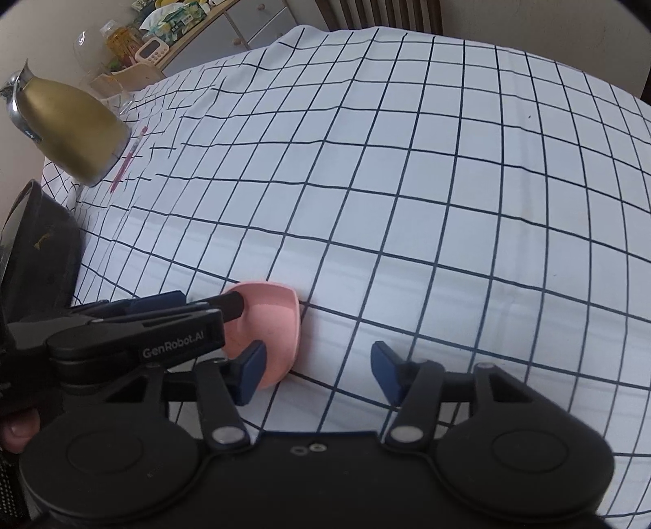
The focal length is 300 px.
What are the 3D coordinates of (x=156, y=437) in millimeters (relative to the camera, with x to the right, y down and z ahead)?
(-34, 34, 51)

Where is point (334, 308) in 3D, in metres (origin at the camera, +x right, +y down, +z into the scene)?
(0.010, 0.021, 0.203)

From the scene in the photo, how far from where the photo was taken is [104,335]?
0.100 m

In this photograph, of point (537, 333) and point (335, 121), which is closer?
point (537, 333)

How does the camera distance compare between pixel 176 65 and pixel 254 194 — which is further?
pixel 176 65

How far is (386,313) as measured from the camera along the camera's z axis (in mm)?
190

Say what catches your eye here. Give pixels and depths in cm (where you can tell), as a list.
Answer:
- pen (127,160): 40.3 cm
- jug (68,134)

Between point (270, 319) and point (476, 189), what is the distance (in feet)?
0.573

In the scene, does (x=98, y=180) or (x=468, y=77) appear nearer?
(x=468, y=77)

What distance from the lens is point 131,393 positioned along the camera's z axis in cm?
7.3

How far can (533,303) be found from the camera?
0.157 meters

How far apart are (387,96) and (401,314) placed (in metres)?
0.213

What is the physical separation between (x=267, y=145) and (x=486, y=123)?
21.0 centimetres

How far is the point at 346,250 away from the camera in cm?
21.4

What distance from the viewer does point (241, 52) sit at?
0.683 metres

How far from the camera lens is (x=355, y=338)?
191 mm

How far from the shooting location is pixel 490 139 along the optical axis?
0.667 feet

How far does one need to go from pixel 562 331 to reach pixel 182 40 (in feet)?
2.909
